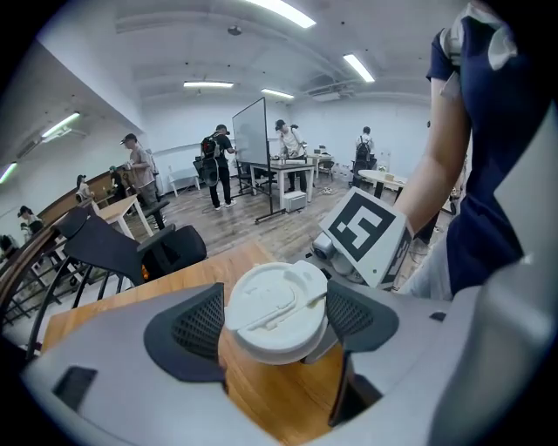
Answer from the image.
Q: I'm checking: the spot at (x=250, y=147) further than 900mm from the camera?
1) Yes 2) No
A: 1
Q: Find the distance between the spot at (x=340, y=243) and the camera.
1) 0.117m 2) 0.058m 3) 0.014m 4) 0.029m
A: 1
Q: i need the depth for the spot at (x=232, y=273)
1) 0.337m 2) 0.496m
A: 1
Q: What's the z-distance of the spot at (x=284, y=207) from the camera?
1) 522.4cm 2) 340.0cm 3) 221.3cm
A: 3
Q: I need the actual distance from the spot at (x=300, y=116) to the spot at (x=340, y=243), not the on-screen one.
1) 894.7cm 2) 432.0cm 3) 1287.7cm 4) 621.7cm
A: 4
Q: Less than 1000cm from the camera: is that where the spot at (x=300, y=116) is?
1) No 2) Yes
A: 2
